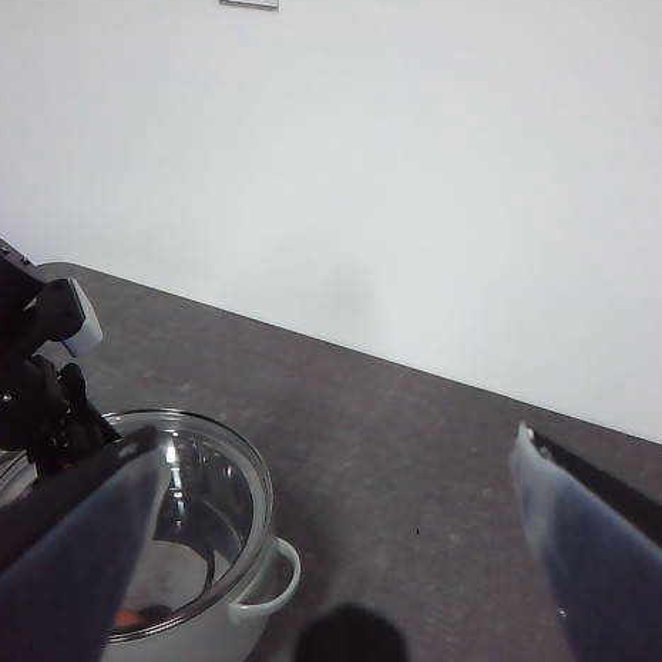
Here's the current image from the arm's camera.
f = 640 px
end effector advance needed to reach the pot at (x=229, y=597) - 25.7 cm
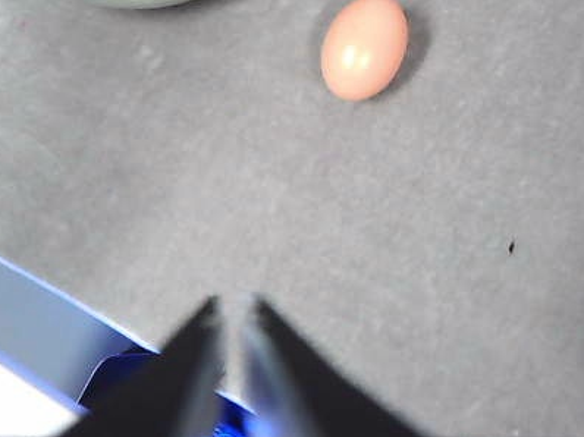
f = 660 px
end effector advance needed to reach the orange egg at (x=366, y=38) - 23.2 cm
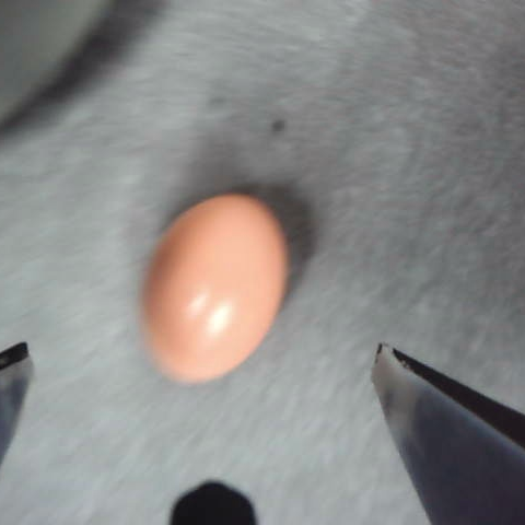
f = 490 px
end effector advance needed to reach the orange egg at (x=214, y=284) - 1.5 cm
